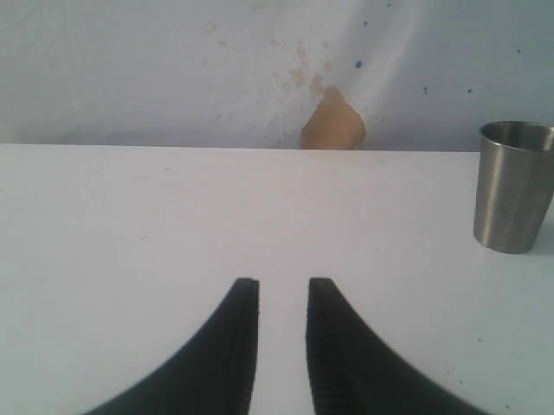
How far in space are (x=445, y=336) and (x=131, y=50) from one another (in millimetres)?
614

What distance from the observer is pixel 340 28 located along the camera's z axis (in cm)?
65.3

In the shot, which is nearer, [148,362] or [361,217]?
[148,362]

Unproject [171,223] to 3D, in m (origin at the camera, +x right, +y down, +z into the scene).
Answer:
(-0.126, 0.043, 0.519)

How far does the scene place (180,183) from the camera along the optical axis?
61.6 centimetres

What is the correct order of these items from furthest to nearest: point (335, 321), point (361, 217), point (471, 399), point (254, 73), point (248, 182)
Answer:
point (254, 73)
point (248, 182)
point (361, 217)
point (471, 399)
point (335, 321)

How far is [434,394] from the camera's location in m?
0.067

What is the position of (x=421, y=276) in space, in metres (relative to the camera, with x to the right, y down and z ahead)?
(0.142, 0.086, 0.418)

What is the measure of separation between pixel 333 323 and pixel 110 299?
358 mm

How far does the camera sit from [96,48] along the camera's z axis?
0.699 metres

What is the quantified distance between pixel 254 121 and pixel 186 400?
0.700 metres

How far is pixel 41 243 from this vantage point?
1.594 feet

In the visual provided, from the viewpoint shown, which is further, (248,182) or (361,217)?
(248,182)

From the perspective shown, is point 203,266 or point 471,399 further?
point 203,266

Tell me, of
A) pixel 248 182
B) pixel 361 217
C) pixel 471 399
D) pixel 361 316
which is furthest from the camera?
pixel 248 182

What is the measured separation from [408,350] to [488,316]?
0.086 meters

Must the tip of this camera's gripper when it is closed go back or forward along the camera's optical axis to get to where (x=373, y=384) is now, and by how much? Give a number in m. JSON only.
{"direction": "back", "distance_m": 0.051}

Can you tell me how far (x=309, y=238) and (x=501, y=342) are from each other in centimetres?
21.0

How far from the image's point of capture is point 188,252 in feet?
1.517

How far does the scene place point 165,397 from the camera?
64 mm

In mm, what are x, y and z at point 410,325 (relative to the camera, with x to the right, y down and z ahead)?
(114, 116, 361)

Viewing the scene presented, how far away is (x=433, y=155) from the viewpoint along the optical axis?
684 millimetres

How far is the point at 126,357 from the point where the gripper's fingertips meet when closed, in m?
0.268

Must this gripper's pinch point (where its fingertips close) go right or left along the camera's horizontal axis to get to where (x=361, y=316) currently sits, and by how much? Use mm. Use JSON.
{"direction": "right", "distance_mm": 73}

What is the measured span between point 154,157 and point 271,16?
292mm

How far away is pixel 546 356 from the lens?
32.9 centimetres

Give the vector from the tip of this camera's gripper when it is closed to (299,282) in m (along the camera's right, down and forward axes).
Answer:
(0.022, 0.059, 0.294)
